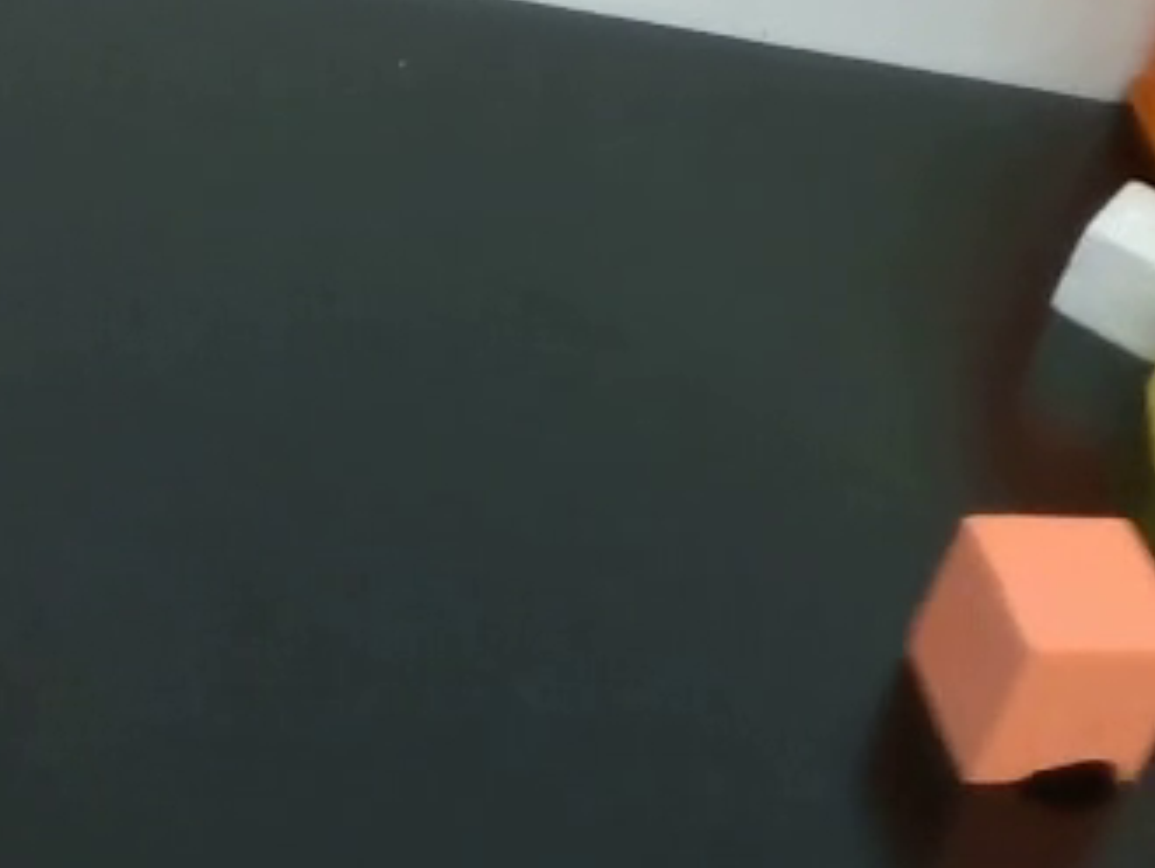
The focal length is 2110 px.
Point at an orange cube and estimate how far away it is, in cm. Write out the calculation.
Location: (1051, 645)
Endpoints: (1055, 519), (1055, 768)
Apparent size = 768 - 519 = 249 px
Real size ≈ 4.7 cm
Distance = focal length * real size / apparent size = 2110 * 4.7 / 249 = 39.8 cm
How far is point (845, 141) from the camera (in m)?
0.597
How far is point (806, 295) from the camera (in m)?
0.526
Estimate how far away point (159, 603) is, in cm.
38.7
